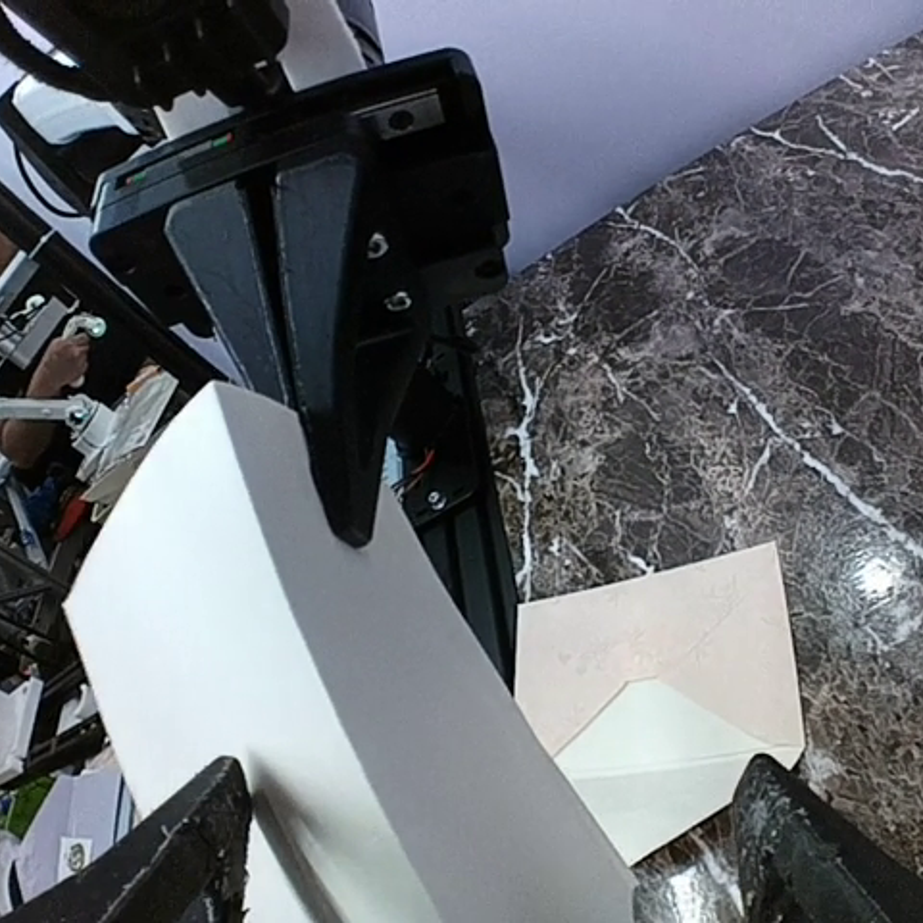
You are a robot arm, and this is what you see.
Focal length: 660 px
Q: What lateral offset separates the envelope seen at (658, 677) from the gripper's fingertips, in cm? Positive means right.
A: +8.6
Q: Would the envelope seen at (658, 677) remain out ahead of the end effector after it moves 7.3 cm forward?
A: Yes.
